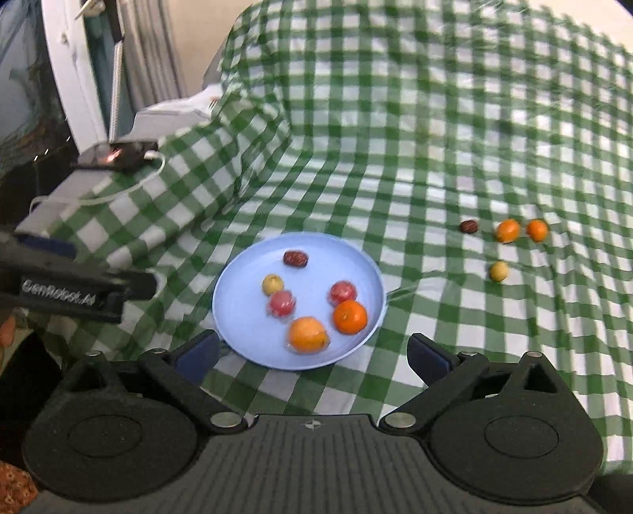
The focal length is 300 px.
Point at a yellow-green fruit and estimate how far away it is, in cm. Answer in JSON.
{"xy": [273, 282], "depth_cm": 34.7}
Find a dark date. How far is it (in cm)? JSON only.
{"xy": [293, 257], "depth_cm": 37.8}
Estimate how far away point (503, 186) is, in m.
0.471
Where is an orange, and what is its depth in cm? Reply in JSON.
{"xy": [350, 314], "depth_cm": 29.9}
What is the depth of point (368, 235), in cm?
42.7
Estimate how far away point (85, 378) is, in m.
0.065
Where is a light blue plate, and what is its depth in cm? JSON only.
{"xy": [258, 336], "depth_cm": 31.3}
